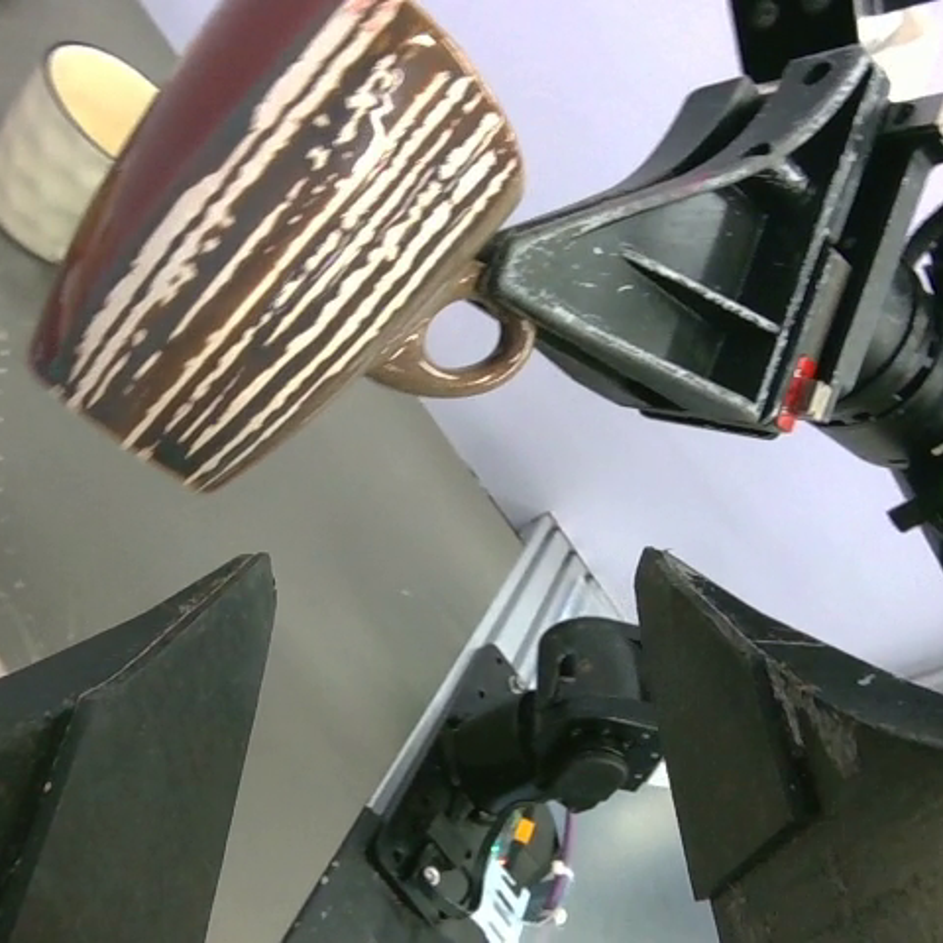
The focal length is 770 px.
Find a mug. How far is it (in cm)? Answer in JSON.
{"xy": [307, 191], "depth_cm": 12.5}
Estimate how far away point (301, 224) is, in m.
0.127
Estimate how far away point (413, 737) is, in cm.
46.9
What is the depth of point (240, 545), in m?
0.437
